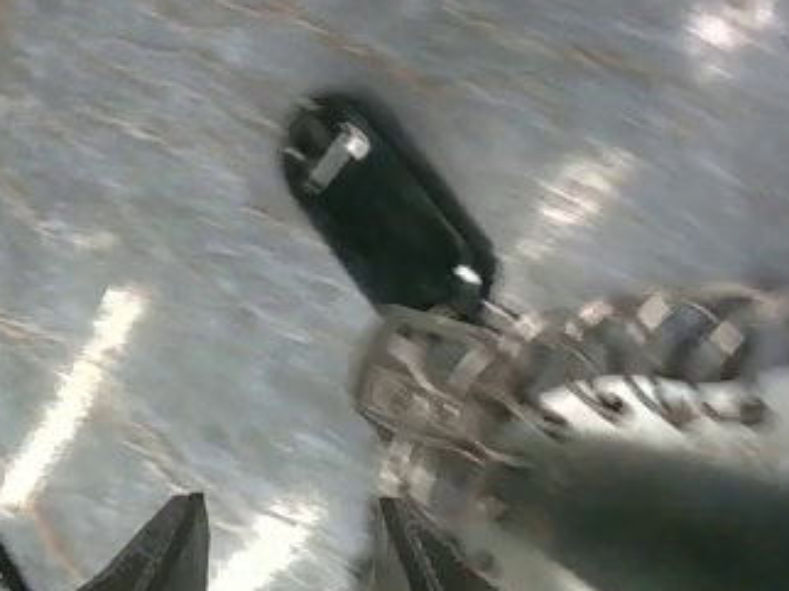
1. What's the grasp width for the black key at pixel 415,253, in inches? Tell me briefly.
The black key at pixel 415,253: about 0.9 inches.
